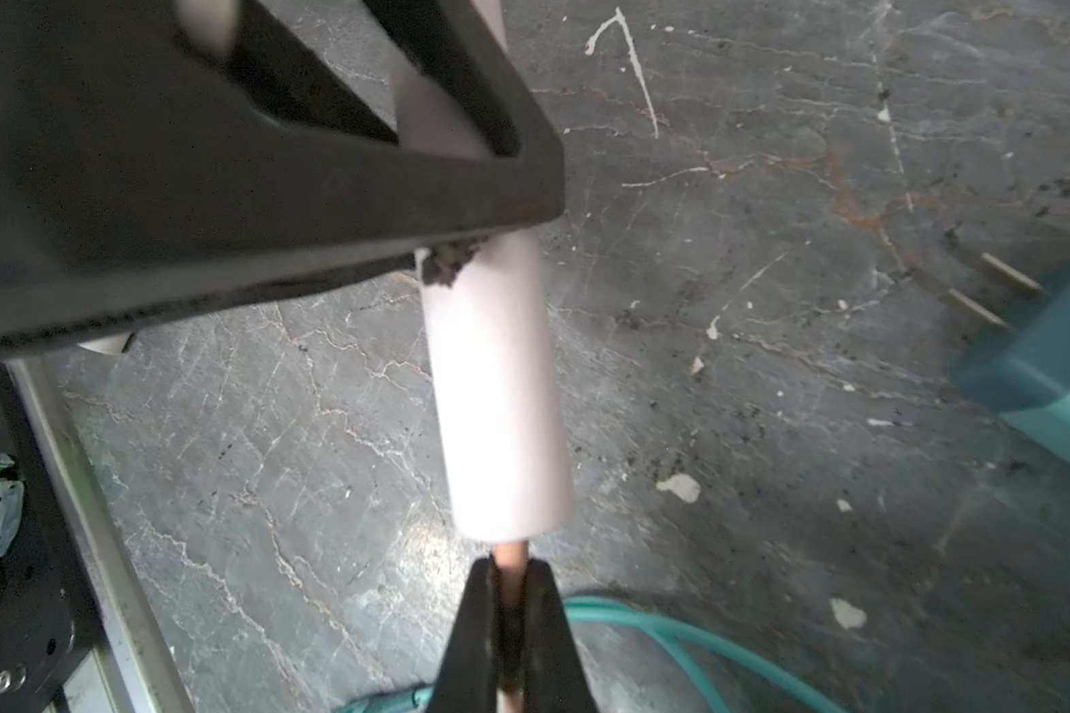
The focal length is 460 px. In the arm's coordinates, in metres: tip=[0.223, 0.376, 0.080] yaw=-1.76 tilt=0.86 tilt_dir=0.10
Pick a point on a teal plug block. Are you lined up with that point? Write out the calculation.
Teal plug block: pixel (1045, 366)
Where the gripper would land, going straight down: (518, 581)
Error right in the picture ≈ 0.120 m
Error up in the picture ≈ 0.044 m
Picture right, in the arm's axes = (cos(yaw), sin(yaw)) = (cos(-1.76), sin(-1.76)) = (-0.188, -0.982)
Picture up, in the arm's axes = (-sin(yaw), cos(yaw)) = (0.982, -0.188)
Move = error right · picture right + error up · picture up = 0.120 · (-0.188, -0.982) + 0.044 · (0.982, -0.188) = (0.021, -0.126) m
Target = tip + move = (0.223, 0.376) + (0.021, -0.126) = (0.244, 0.250) m
Length of the move = √(0.021² + (-0.126)²) = 0.128 m
Lined up (within 0.02 m)? 0.128 ≥ 0.02, so no
